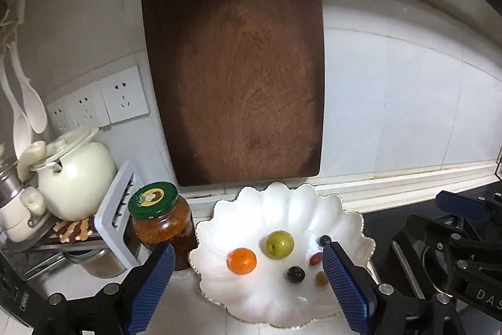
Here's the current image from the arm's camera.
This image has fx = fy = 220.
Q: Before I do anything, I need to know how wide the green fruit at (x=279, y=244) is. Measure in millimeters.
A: Close to 49 millimeters.
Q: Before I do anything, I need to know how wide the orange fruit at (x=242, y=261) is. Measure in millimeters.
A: Close to 45 millimeters.
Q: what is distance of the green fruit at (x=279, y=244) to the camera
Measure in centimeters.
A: Somewhere near 34.1 centimeters.
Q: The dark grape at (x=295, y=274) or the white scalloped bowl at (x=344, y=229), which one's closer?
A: The dark grape, by the look of it.
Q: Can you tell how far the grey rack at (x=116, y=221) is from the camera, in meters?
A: Its depth is about 0.299 meters.
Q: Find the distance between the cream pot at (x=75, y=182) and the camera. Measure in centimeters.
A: The camera is 26.4 centimeters from the cream pot at (x=75, y=182).
